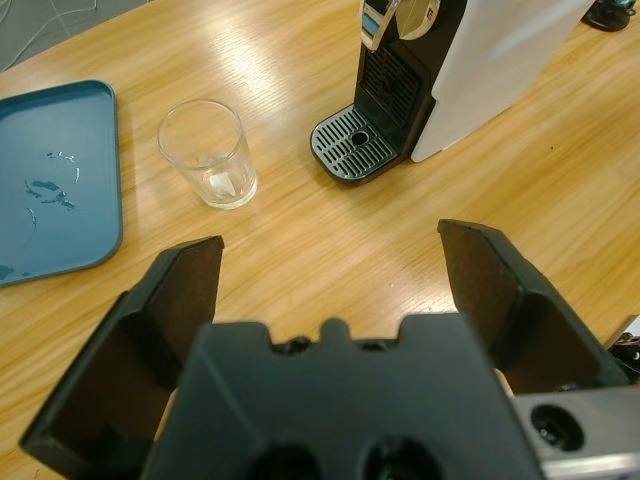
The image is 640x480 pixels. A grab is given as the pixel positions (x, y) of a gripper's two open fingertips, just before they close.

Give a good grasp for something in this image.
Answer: [[161, 165], [249, 127]]

